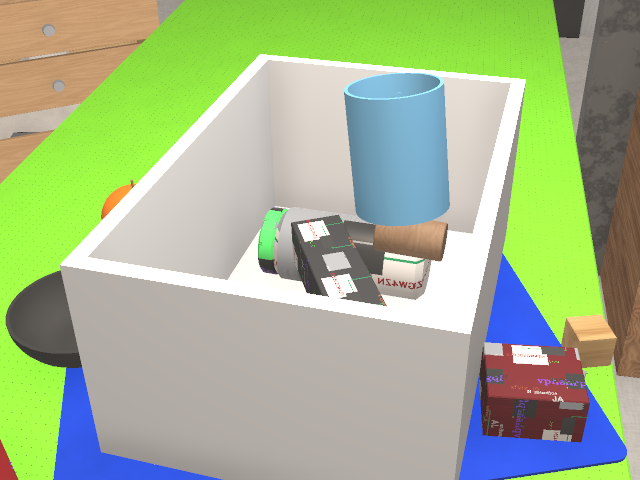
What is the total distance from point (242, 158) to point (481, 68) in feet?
1.92

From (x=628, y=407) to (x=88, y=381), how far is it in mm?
1423

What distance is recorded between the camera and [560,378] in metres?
0.63

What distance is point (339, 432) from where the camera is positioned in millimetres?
545

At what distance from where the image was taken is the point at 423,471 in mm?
542

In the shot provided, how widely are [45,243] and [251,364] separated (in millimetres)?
421

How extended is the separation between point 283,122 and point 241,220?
115 mm

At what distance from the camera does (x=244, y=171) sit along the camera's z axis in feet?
2.65

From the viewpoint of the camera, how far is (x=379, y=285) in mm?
750

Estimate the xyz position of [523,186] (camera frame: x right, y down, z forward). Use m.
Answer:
(0.231, -0.061, 0.958)

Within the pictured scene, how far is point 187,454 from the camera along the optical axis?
1.971 feet

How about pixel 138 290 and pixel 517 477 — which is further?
pixel 517 477

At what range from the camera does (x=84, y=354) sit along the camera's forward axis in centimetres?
57.4

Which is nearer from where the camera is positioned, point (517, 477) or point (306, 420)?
point (306, 420)

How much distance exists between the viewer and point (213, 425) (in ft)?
1.89

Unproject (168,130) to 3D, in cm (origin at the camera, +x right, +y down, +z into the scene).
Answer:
(-19.6, -14.2, 109.1)

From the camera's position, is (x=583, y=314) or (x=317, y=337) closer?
(x=317, y=337)
